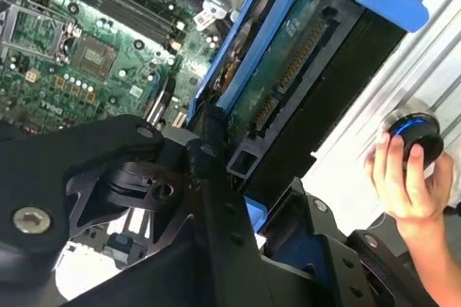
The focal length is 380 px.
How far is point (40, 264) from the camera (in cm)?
6.4
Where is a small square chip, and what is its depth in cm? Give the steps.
Position in the image: (93, 56)
Edge pixels: (76, 48), (111, 66)
Span in the image = √((111 - 76)² + (66 - 48)²) = 39 px
Physical span ≈ 4.2 cm
Distance from the camera = focal length × physical span / span in the image = 380 × 4.2 / 39 = 40.9 cm
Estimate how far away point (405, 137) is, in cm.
44.0
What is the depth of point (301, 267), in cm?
10.3
